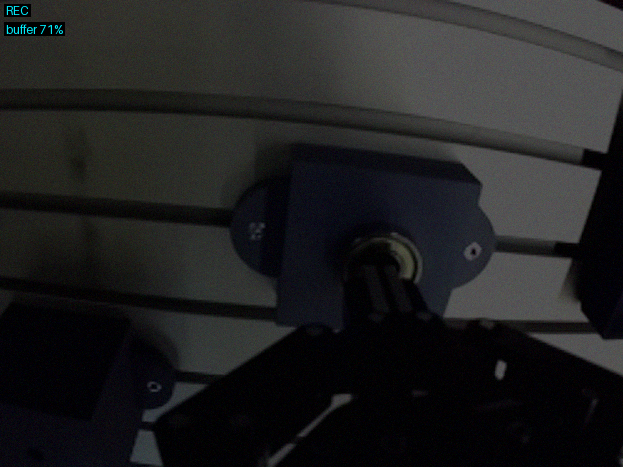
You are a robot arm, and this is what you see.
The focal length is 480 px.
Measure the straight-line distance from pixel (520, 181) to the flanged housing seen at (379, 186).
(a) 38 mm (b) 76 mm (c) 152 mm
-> (b)
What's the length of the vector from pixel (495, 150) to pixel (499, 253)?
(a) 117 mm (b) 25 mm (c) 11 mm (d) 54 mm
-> (d)
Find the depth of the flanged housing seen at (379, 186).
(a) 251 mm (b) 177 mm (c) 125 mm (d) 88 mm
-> (b)
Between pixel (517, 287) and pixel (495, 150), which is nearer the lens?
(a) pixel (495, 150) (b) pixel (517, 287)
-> (a)
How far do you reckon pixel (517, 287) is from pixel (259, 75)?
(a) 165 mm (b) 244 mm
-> (a)
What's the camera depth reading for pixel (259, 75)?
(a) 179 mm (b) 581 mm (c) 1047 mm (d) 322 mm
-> (a)
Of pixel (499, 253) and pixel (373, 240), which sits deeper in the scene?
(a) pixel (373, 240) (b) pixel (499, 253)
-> (b)
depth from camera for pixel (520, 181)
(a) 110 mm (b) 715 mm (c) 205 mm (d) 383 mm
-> (c)
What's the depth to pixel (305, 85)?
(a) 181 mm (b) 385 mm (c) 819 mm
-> (a)
